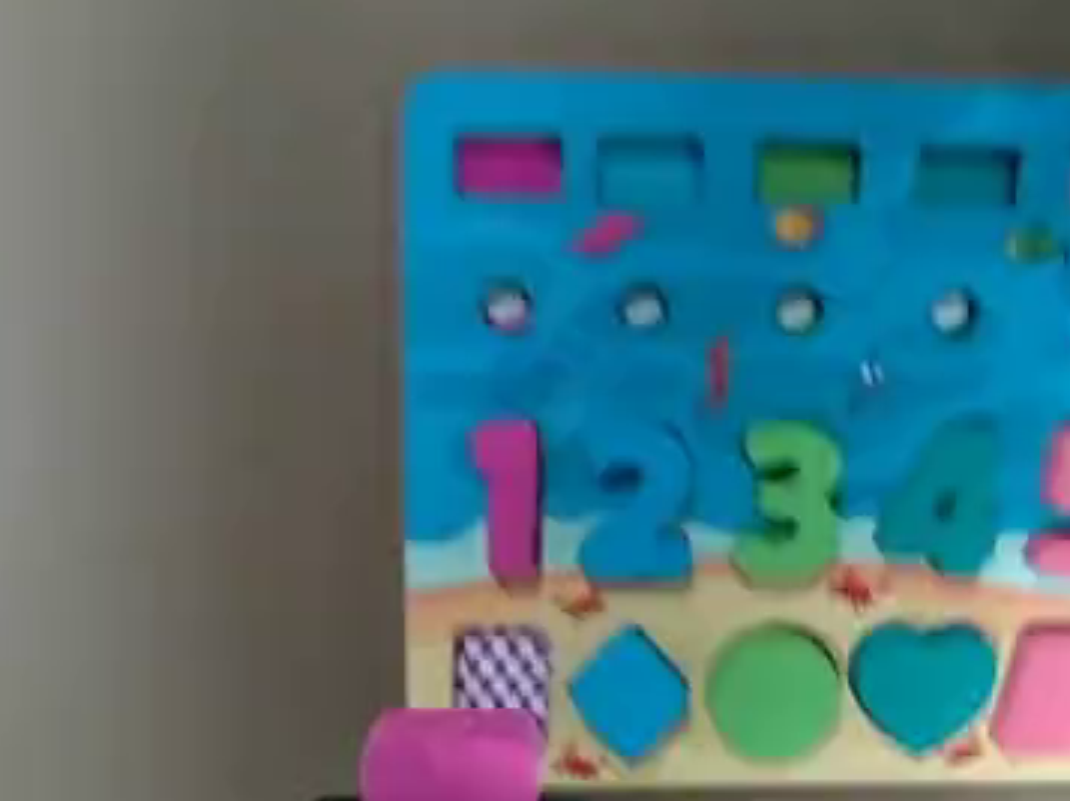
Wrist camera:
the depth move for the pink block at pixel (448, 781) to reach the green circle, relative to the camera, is farther
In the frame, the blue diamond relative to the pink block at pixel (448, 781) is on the right.
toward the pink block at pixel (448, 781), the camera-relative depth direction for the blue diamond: closer
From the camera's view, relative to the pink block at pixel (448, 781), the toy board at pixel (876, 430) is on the right.
